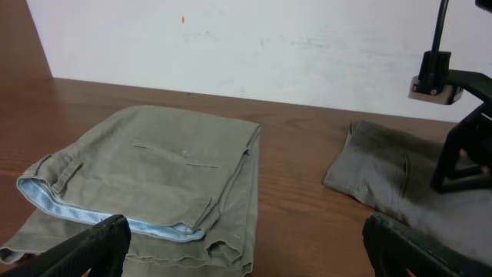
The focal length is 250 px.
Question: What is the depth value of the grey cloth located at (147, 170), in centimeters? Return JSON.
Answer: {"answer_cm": 31.6}

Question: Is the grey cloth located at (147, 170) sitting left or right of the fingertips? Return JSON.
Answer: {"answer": "left"}

